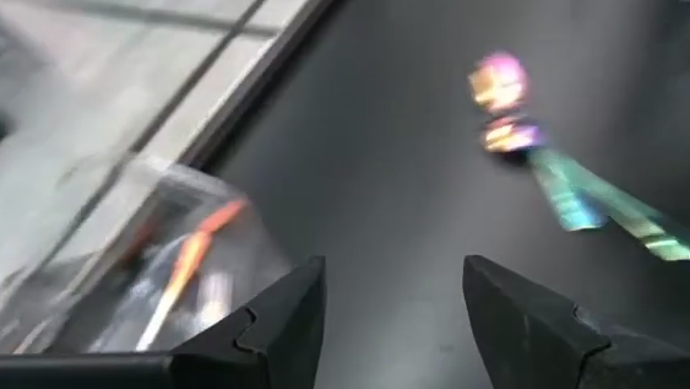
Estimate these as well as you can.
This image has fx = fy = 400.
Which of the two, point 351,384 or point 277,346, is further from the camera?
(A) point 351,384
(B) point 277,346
A
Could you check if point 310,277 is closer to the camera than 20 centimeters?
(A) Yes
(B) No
A
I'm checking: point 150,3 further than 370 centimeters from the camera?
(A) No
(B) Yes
A
